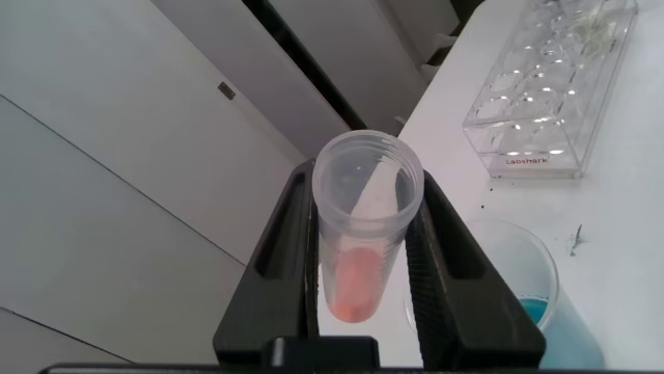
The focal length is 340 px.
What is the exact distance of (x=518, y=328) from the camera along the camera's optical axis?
0.218 feet

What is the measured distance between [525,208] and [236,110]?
2.289ft

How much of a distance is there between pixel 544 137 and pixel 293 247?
0.897ft

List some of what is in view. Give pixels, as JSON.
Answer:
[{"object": "tube", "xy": [365, 224]}]

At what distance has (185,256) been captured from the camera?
1.024 m

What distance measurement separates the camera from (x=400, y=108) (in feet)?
5.662

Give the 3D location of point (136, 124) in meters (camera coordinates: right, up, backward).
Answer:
(-0.477, 0.156, -0.840)

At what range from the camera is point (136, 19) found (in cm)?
71.2

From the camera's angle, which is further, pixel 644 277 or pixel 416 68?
pixel 416 68

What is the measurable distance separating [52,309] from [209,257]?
0.402 m

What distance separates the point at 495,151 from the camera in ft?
1.020

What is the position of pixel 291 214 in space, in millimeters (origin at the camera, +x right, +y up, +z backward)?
(-10, -8, -98)

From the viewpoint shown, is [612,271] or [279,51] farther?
[279,51]

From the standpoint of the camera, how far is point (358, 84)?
62.33 inches

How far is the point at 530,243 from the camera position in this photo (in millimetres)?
170

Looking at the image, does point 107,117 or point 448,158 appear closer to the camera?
point 448,158

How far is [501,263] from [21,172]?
105.2cm

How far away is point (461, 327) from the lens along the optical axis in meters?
0.067
